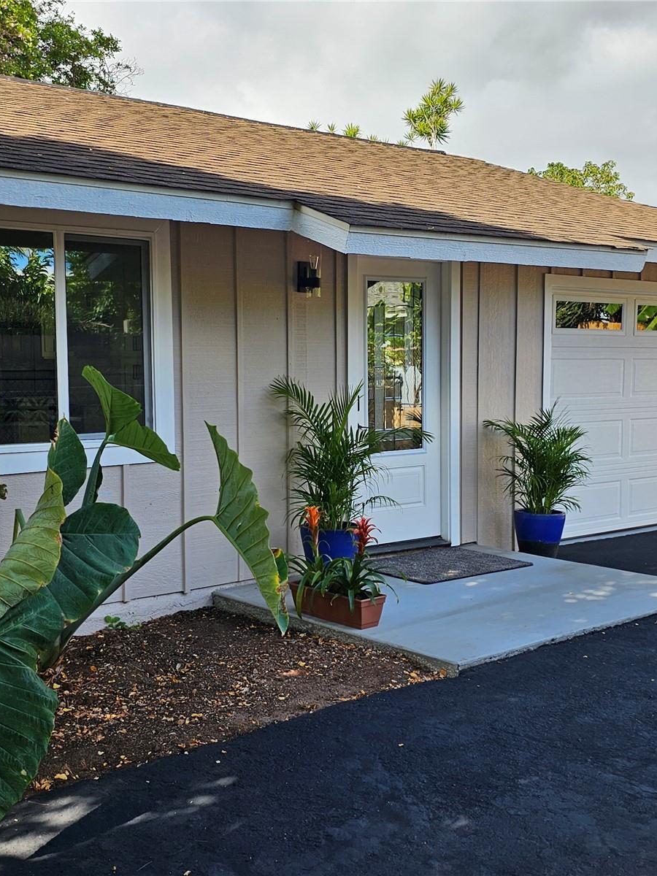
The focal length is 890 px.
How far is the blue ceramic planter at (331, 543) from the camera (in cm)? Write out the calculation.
Endpoints: (301, 543), (355, 543)
Actual size ≈ 36.2 cm
Size in the image = 355 - 301 = 54 px
Distance from the camera = focal length · actual size / size in the image = 890 · 36.2 / 54 = 596.6 cm
